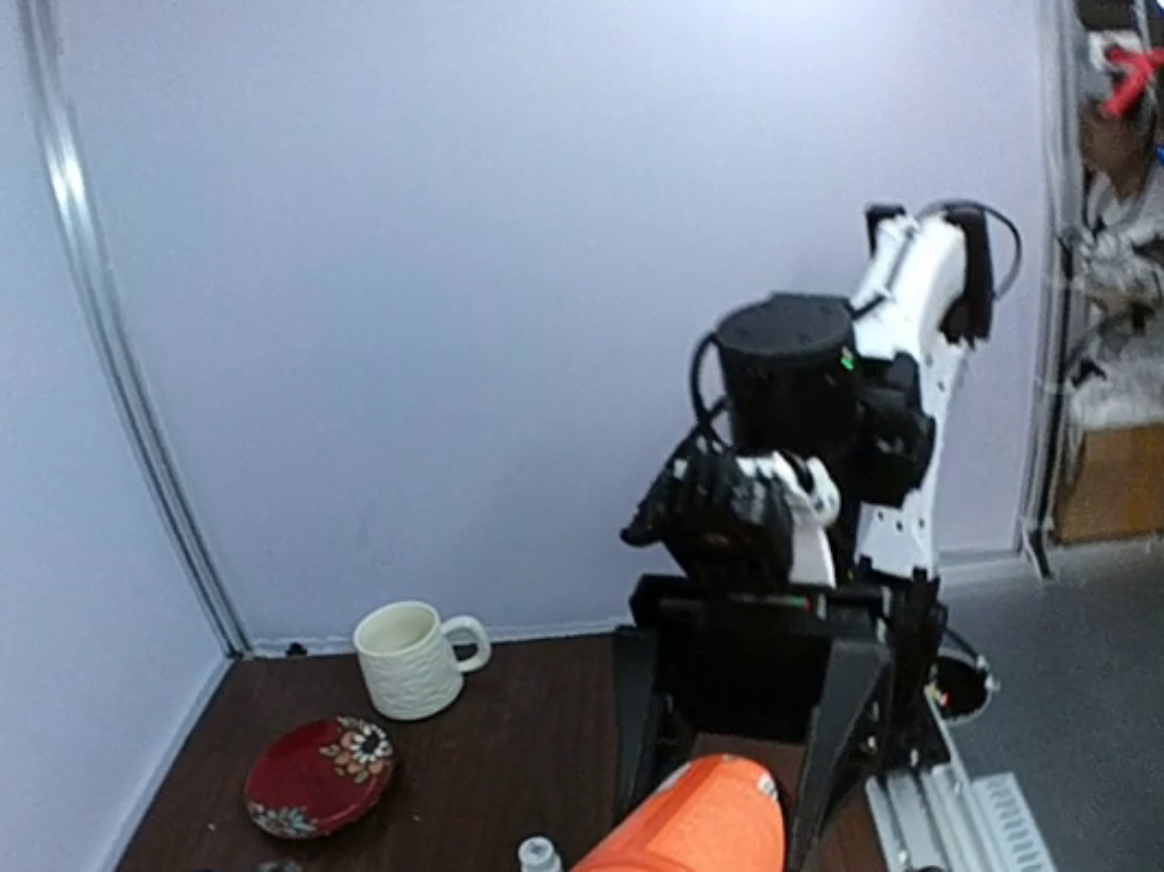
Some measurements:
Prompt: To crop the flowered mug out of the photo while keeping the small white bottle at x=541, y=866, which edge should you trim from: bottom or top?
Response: Top.

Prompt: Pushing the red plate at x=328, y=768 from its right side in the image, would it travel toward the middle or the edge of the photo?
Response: The edge.

